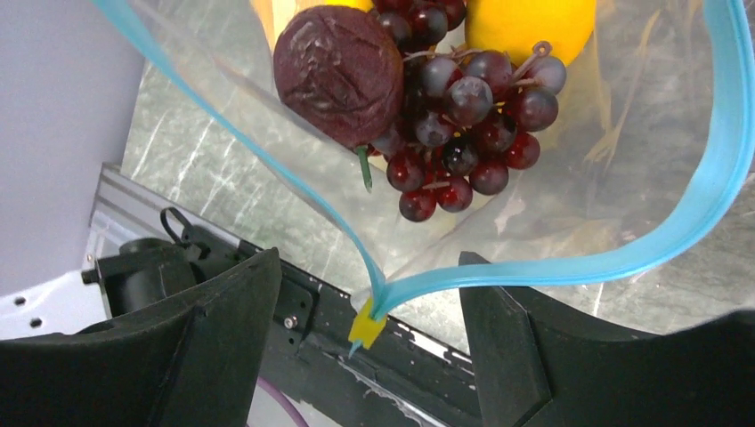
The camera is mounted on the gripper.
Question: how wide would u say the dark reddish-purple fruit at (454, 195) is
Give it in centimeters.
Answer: 1.8 cm.

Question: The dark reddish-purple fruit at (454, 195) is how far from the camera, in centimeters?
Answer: 19.0 cm.

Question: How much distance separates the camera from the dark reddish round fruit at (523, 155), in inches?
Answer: 7.3 in.

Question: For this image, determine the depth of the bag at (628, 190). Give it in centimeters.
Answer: 27.2 cm.

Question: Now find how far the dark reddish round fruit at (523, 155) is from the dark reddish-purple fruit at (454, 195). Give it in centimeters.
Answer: 3.8 cm.

